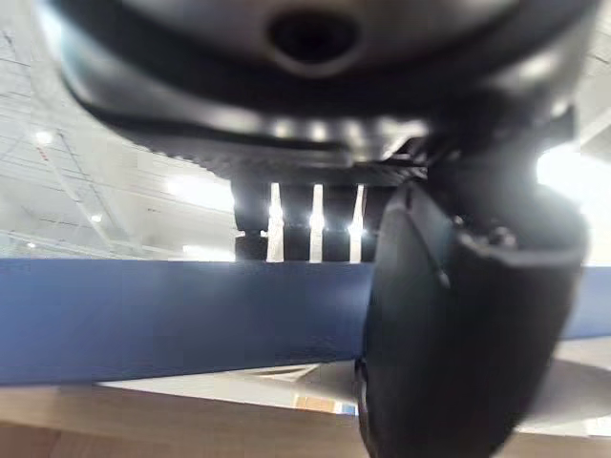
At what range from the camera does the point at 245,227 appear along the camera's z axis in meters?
0.12

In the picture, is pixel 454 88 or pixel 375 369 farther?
pixel 375 369

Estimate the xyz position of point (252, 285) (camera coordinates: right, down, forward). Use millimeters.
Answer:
(-20, 12, 85)

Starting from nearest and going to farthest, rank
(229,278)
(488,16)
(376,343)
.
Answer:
1. (488,16)
2. (376,343)
3. (229,278)

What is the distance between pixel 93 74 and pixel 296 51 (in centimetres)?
3.3

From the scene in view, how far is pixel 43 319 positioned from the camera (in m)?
0.07

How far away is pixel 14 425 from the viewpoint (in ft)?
0.35

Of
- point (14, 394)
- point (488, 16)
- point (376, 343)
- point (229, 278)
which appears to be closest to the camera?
point (488, 16)

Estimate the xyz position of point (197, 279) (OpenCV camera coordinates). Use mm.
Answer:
(-34, 9, 81)

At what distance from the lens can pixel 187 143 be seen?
0.177 ft

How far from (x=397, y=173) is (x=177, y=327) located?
0.227ft

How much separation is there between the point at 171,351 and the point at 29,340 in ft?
0.10

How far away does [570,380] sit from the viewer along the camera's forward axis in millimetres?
118

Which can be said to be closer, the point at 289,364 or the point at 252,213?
the point at 289,364

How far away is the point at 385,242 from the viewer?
0.06 m

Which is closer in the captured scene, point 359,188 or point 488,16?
point 488,16

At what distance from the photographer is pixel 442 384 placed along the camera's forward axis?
47 millimetres

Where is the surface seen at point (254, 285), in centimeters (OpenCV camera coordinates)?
(-1.9, 1.2, 8.5)

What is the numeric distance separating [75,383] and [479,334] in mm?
85

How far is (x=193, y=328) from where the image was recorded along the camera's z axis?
0.08 metres

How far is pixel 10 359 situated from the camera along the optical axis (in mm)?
64

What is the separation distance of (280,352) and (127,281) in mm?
44

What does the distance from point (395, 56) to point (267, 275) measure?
65mm
